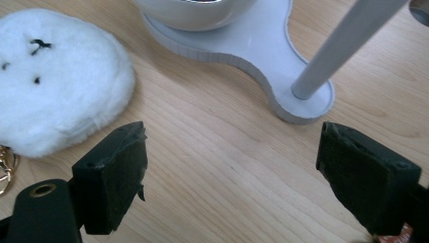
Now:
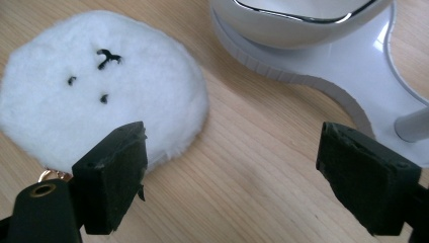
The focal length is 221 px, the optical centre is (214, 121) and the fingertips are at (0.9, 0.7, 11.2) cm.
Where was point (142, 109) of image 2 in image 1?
[70, 85]
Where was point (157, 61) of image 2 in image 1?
[84, 45]
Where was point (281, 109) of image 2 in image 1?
[202, 84]
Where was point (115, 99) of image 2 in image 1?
[46, 79]
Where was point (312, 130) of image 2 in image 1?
[228, 98]
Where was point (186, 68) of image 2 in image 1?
[111, 50]
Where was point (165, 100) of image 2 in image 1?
[90, 76]
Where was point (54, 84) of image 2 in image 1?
out of view
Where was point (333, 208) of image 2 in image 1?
[246, 159]
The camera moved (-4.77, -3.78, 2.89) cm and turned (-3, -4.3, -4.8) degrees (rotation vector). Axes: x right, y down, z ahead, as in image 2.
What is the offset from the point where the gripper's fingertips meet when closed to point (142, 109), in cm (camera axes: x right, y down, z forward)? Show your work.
Same point in image 1: (70, 85)
Lens distortion: small
Corrected for the turn = (70, 85) rotated by (3, 4.3, 4.8) degrees = (95, 64)
Shift in x = 95 − 142 = -47 px
Pixels from centre = 95 − 214 = -119 px
Depth = (focal length × move right − pixels from centre × move ahead) / shift = (221 × (-4.77) − (-119) × 2.89) / (-47) = (-1054.17 − (-343.91)) / (-47) = -710.26 / (-47) = 15.1 cm
Right of the camera = (x − centre x) × depth / focal length = (142 − 214) × 15.1 / 221 = -4.9 cm
Down from the camera = (y − centre y) × depth / focal length = (109 − 121) × 15.1 / 221 = -0.8 cm
From the fingertips = (right, down, depth) − fingertips = (-4.9, -0.8, 15.1) − (0.9, 0.7, 11.2) = (-5.8, -1.5, 3.9) cm
Is that point where the fingertips would close? no
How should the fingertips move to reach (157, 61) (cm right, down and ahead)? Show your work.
Same point in image 1: (84, 45)
Lens distortion: small
Corrected for the turn = (84, 45) rotated by (3, 4.3, 4.8) degrees = (110, 25)
Shift in x = 110 − 157 = -47 px
Pixels from centre = 110 − 214 = -104 px
Depth = (focal length × move right − pixels from centre × move ahead) / shift = (221 × (-4.77) − (-104) × 2.89) / (-47) = (-1054.17 − (-300.56)) / (-47) = -753.61 / (-47) = 16.0 cm
Right of the camera = (x − centre x) × depth / focal length = (157 − 214) × 16.0 / 221 = -4.1 cm
Down from the camera = (y − centre y) × depth / focal length = (61 − 121) × 16.0 / 221 = -4.3 cm
From the fingertips = (right, down, depth) − fingertips = (-4.1, -4.3, 16.0) − (0.9, 0.7, 11.2) = (-5.0, -5.0, 4.8) cm
Is that point where the fingertips would close? no
